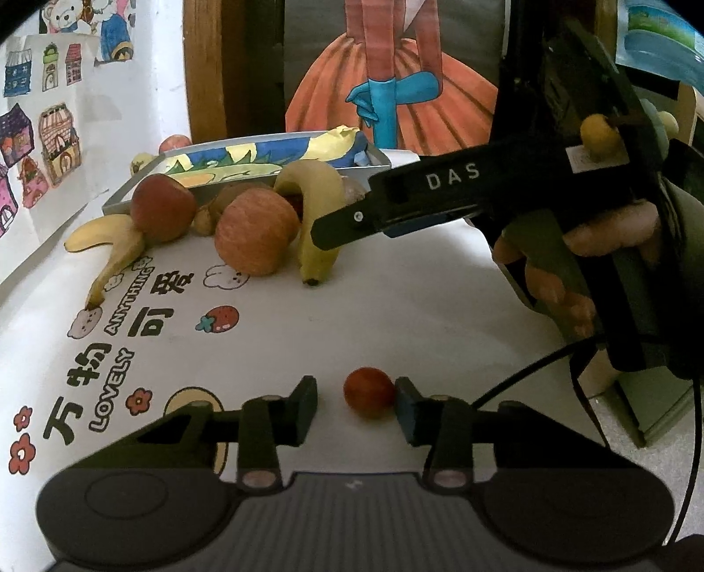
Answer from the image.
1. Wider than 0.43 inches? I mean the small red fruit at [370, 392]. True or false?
True.
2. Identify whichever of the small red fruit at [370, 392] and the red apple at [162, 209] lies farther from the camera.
Probably the red apple.
